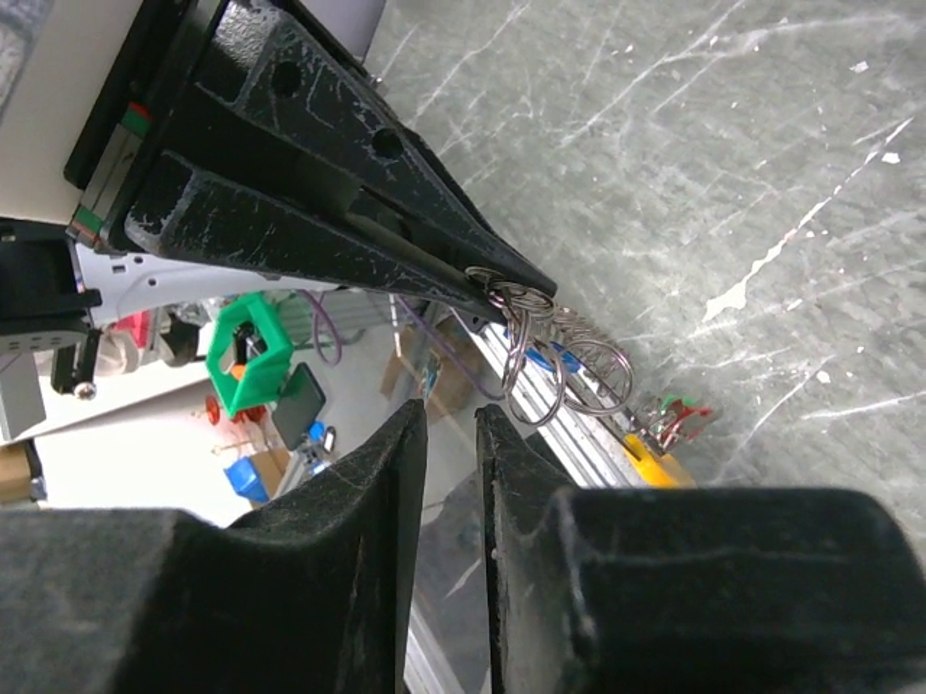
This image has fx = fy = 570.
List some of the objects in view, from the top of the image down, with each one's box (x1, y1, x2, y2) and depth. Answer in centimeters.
- green plastic container: [205, 294, 294, 416]; 90.1 cm
- cardboard box: [381, 318, 483, 424]; 66.9 cm
- yellow plastic object: [625, 434, 696, 489]; 47.7 cm
- cardboard box: [0, 444, 32, 503]; 237.7 cm
- cardboard box: [250, 450, 289, 499]; 264.2 cm

